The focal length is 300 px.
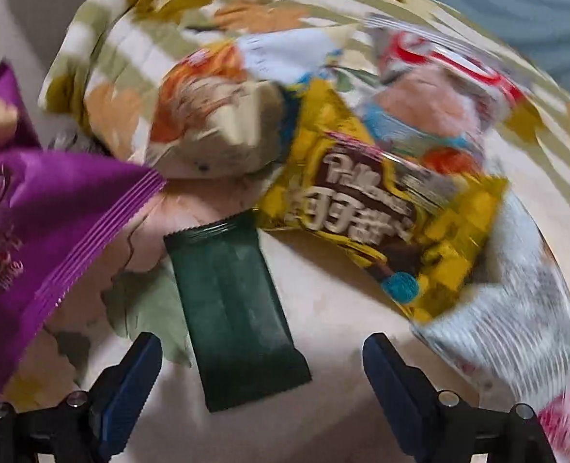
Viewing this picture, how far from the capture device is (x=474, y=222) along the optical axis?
0.364ft

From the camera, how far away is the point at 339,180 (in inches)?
4.75

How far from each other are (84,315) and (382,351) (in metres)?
0.160

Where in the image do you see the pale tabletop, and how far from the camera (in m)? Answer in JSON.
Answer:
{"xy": [308, 461], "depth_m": 0.110}

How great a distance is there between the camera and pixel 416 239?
0.394 feet

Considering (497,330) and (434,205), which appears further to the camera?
(434,205)

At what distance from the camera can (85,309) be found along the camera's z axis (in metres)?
0.142

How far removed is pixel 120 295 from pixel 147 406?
0.211 feet

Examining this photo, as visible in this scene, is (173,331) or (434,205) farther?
(173,331)

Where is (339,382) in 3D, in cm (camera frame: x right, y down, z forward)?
(2.8, 7.2, 12.9)

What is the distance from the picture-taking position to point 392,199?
0.115m

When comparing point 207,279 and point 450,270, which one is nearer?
point 450,270

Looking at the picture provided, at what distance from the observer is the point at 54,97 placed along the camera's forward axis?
50.1 cm

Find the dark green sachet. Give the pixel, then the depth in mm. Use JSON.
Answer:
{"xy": [238, 311], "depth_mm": 145}

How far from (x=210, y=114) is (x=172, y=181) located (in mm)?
90

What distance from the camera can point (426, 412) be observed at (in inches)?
2.44

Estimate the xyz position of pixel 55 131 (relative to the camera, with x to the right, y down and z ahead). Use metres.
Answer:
(-0.876, -0.421, 0.857)

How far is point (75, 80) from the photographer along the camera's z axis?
0.510 meters

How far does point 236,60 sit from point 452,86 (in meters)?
0.105
